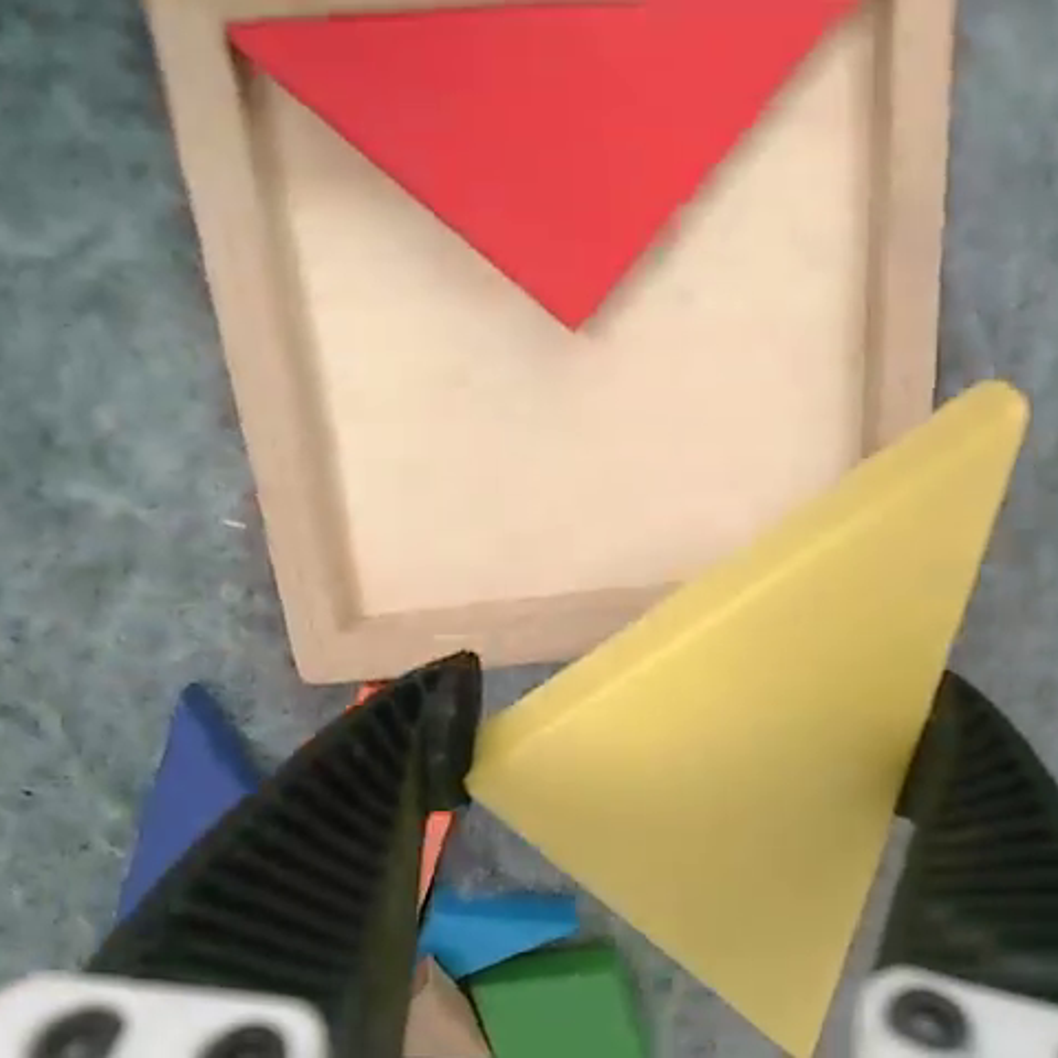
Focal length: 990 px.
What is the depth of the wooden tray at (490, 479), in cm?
17.4
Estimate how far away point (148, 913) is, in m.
0.083
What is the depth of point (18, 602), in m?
0.191
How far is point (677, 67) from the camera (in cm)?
15.5
